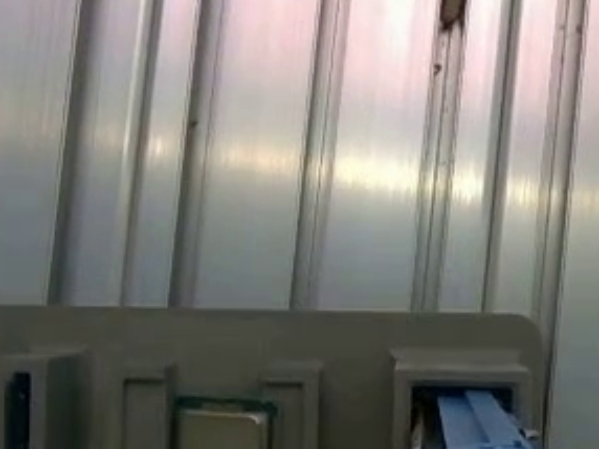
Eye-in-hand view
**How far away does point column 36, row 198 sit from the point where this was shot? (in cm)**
29.2cm

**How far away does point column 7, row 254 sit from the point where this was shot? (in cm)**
29.2cm

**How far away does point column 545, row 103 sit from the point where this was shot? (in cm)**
27.2cm

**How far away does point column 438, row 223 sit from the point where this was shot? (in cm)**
27.6cm

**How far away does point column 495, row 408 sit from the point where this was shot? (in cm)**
20.1cm

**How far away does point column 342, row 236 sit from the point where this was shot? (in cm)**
27.7cm

